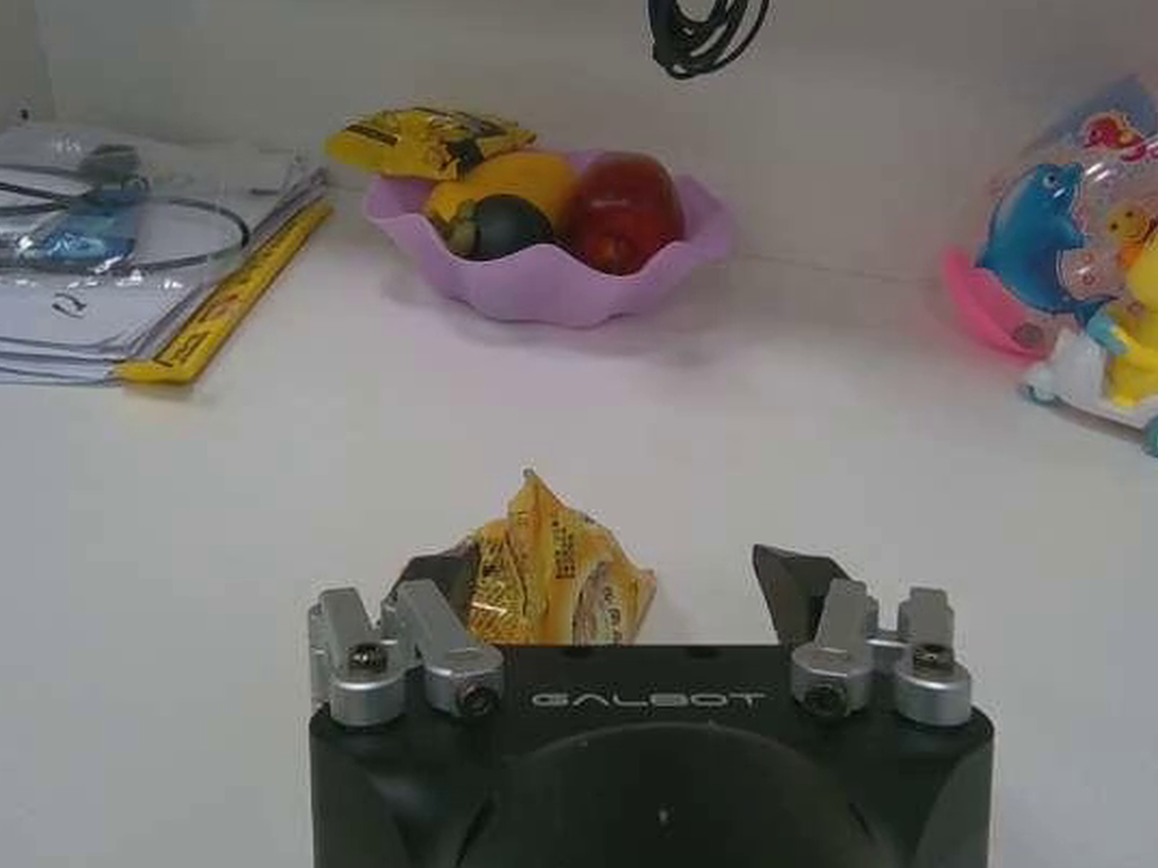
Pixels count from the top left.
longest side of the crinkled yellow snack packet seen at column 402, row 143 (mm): 101
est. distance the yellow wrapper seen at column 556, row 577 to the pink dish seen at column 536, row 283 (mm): 225
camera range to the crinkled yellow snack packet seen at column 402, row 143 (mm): 505
